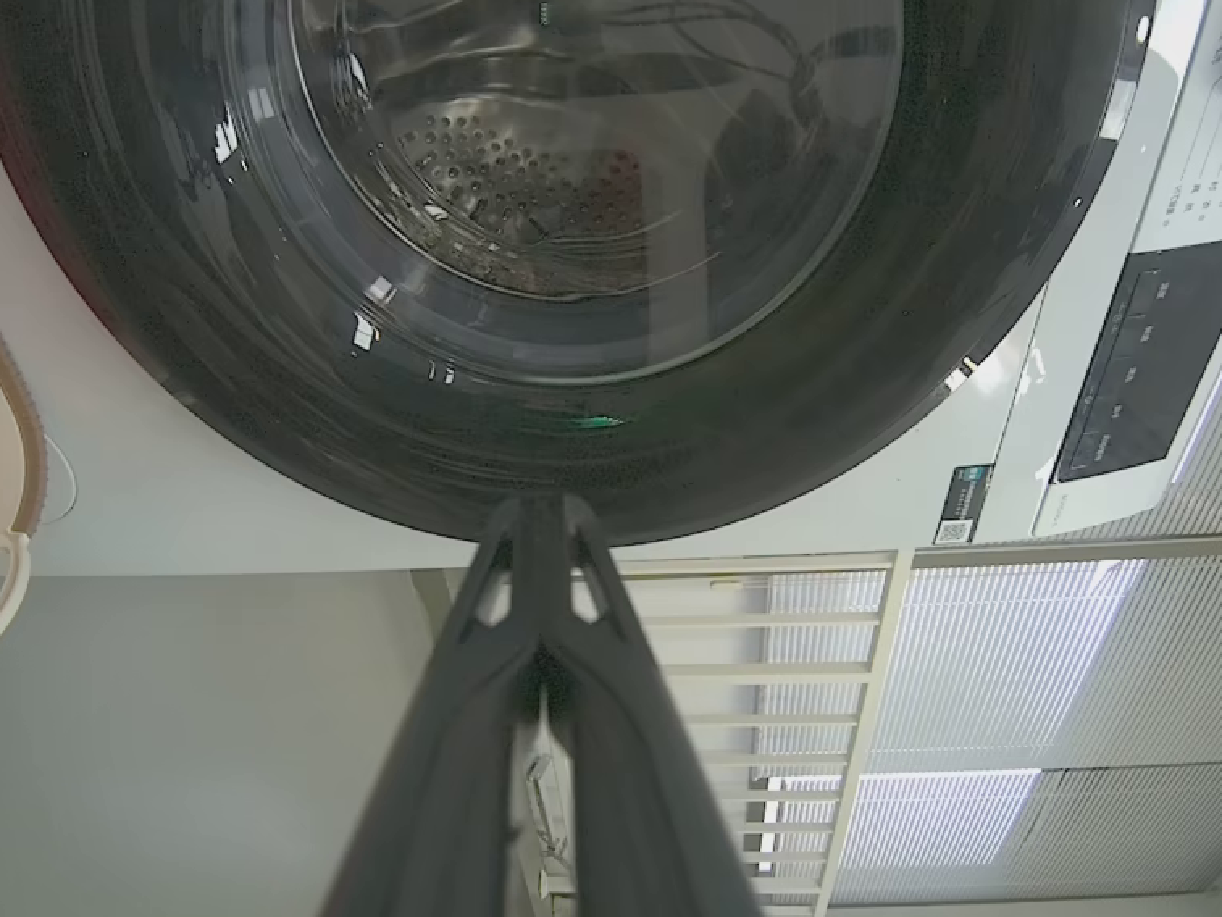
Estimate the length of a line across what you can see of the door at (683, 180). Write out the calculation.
Real span ≈ 48.8 cm
Edges: (12, 180), (1100, 180)
Span in pixels = 1100 - 12 = 1088 px
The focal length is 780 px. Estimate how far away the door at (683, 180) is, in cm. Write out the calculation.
Distance from the camera = focal length · real span / span in pixels = 780 · 48.8 / 1088 = 35.0 cm
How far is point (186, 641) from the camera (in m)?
0.823
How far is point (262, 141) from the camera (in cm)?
38.8
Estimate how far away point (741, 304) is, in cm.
40.6
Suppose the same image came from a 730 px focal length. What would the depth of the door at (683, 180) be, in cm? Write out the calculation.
Distance from the camera = focal length · real span / span in pixels = 730 · 48.8 / 1088 = 32.7 cm
